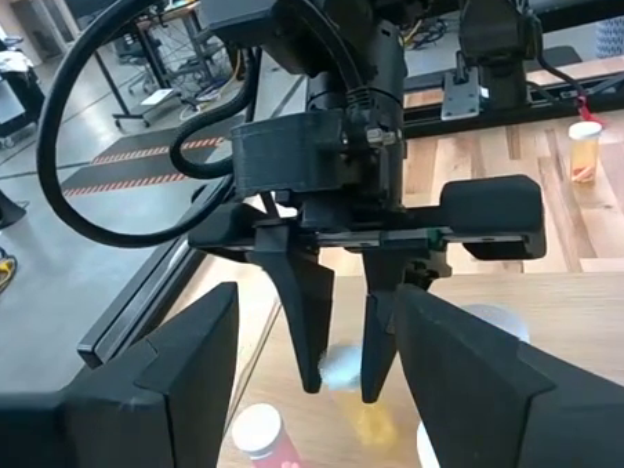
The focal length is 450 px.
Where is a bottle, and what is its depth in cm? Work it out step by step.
Location: (584, 131)
Endpoints: (585, 122), (585, 182)
Apparent span = 182 - 122 = 60 px
Physical span ≈ 6.4 cm
Distance = focal length * physical span / apparent span = 450 * 6.4 / 60 = 48.0 cm
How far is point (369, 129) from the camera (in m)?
0.189
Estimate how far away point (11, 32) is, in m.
4.767
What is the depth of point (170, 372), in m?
0.063
